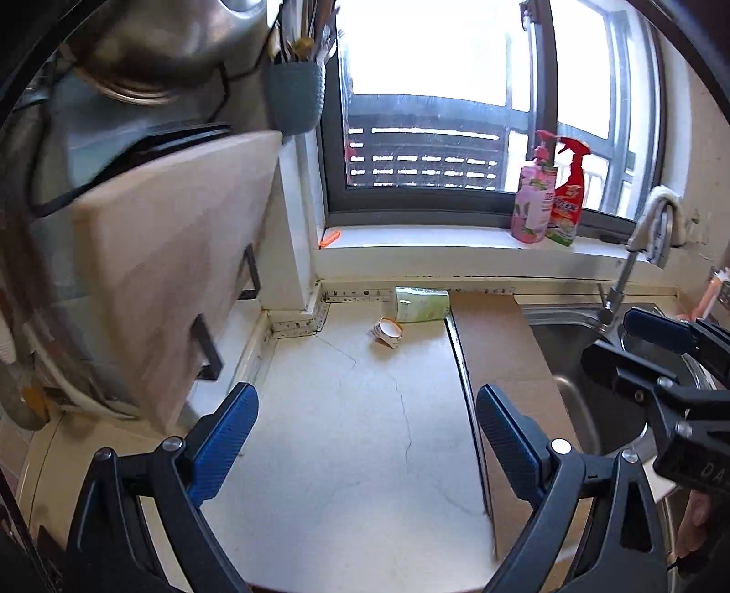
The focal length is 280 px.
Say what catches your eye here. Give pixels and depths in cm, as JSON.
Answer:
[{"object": "brown board", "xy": [502, 365], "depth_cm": 43.0}, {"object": "small white crumpled paper cup", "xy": [388, 331], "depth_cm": 48.0}, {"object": "pale green flattened carton", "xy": [420, 304], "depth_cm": 50.4}, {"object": "cream stone table", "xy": [346, 456], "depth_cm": 33.8}]

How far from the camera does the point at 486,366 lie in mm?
433

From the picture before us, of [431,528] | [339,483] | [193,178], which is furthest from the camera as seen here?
[339,483]

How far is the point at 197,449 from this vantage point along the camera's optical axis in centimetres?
6.6

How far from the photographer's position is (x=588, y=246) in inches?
22.37

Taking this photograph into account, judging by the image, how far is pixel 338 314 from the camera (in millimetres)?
569

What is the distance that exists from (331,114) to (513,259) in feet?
1.69

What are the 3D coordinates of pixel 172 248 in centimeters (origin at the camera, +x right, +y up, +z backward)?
(-12.7, 4.0, -15.4)

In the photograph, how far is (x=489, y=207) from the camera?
0.63m

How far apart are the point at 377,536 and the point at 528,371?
1.151 feet

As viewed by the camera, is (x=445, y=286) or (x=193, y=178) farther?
(x=445, y=286)

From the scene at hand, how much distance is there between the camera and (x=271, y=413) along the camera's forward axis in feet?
1.28

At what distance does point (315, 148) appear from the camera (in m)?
0.50

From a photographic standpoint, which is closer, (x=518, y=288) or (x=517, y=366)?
(x=517, y=366)

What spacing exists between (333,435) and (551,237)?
0.66 meters

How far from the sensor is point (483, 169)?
59.8 centimetres

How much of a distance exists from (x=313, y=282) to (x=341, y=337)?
0.14 meters

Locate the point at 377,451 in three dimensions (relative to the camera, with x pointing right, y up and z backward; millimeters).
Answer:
(19, -190, -342)
